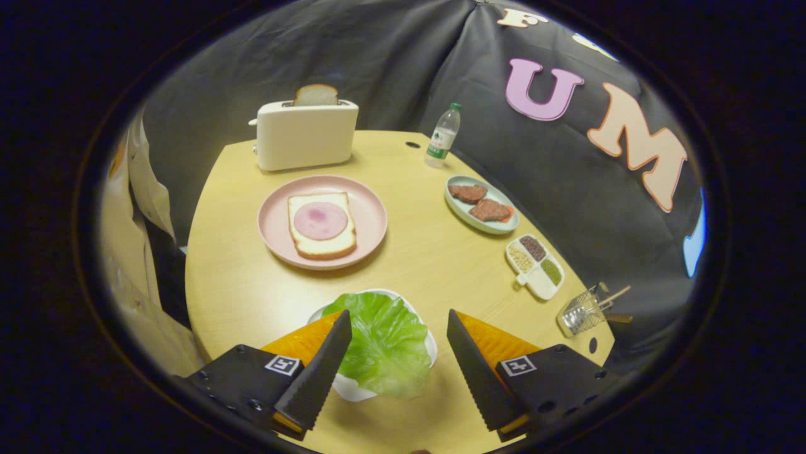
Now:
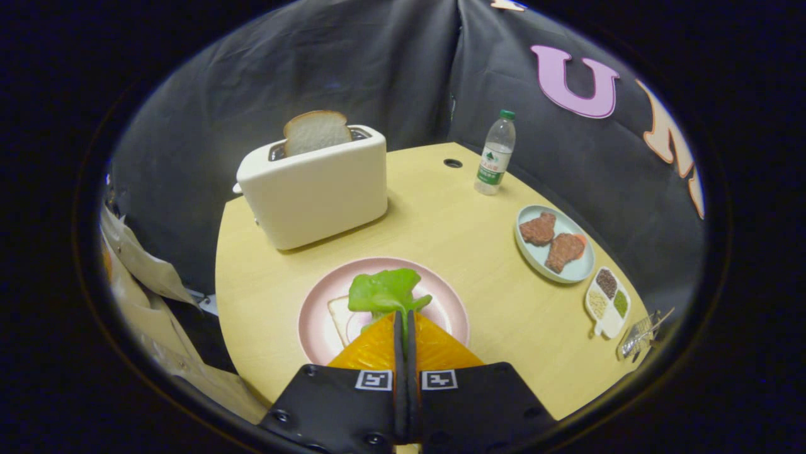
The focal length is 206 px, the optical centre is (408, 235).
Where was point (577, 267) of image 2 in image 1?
[500, 225]
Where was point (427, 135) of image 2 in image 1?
[400, 125]
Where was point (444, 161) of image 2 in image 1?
[406, 143]
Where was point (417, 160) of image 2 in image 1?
[385, 138]
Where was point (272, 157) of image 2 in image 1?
[283, 106]
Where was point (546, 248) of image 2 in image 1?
[472, 205]
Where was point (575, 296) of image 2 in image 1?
[495, 245]
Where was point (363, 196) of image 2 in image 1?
[334, 142]
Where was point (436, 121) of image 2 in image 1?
[411, 115]
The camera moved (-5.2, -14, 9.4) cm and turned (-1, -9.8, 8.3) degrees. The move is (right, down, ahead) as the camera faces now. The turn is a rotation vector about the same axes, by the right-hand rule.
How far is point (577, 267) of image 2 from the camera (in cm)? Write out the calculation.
Match in image 1: (500, 225)
Lens distortion: too large to triangulate
Estimated depth ≈ 29.4 cm
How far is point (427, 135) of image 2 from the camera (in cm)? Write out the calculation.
Match in image 1: (400, 125)
Lens distortion: too large to triangulate
Estimated depth ≈ 72.8 cm
